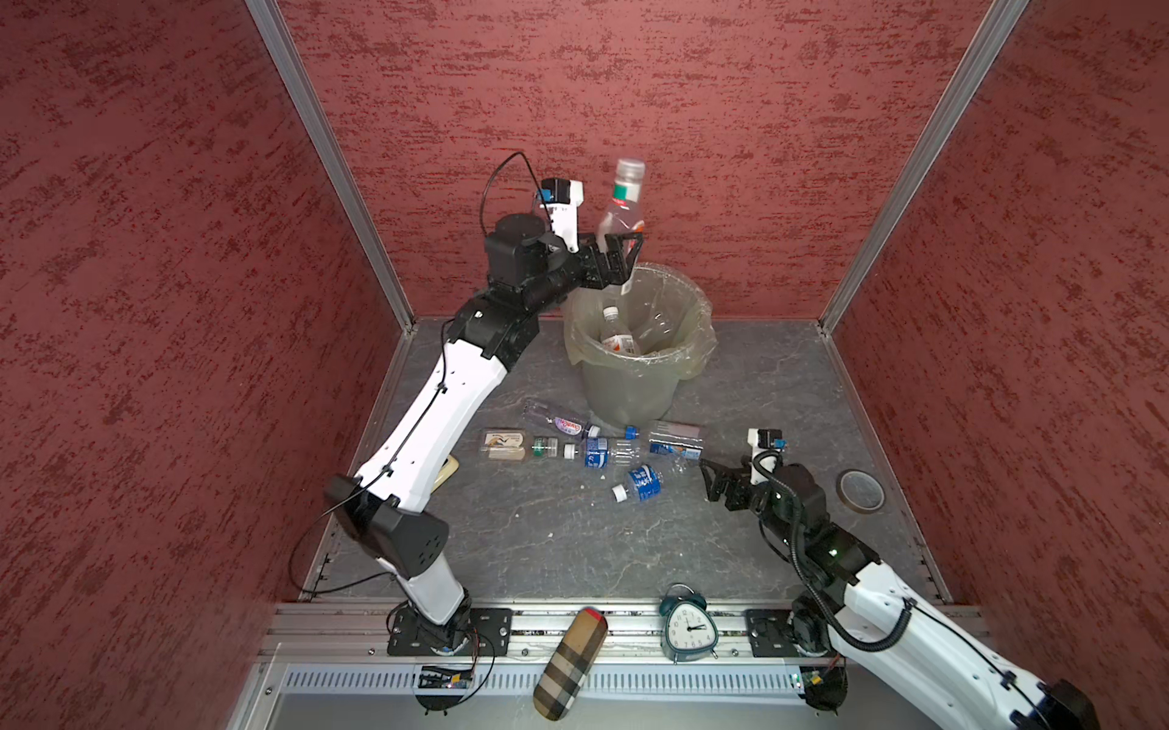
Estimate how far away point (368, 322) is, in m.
1.084
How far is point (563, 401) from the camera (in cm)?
106.6
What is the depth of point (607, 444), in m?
0.926
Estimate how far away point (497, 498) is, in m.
0.917
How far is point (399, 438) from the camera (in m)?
0.455
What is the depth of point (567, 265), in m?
0.577
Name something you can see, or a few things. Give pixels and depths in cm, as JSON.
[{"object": "red cap clear bottle", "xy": [655, 325], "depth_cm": 97.2}, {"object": "blue cap flat bottle", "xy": [685, 439], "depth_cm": 99.6}]
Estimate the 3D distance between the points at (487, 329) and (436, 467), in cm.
15.9
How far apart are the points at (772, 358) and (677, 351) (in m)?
0.490
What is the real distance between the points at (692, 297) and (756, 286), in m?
0.365
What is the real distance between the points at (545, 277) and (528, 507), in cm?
54.3
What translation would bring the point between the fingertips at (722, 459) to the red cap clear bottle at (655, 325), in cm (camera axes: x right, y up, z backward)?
-10.7, 26.3, -14.4
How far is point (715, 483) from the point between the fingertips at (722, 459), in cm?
10.2
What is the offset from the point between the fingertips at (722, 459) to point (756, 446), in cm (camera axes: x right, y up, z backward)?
2.8, 4.3, 10.0
